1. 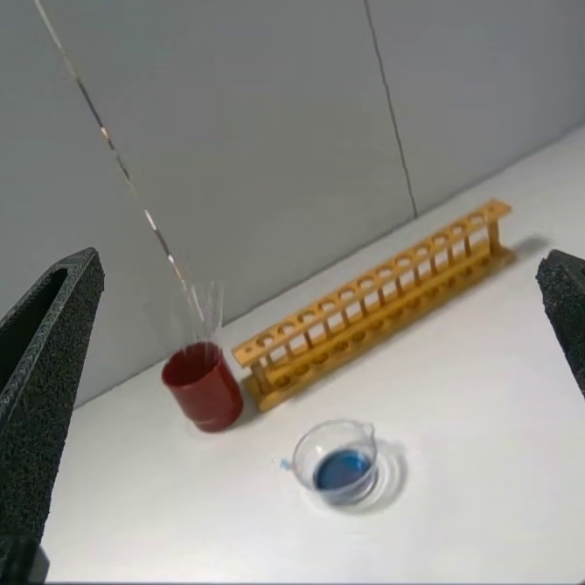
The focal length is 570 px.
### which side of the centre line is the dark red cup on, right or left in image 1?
Left.

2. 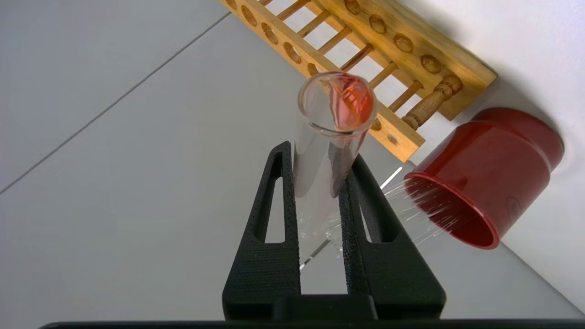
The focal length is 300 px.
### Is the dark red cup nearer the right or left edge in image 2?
Right.

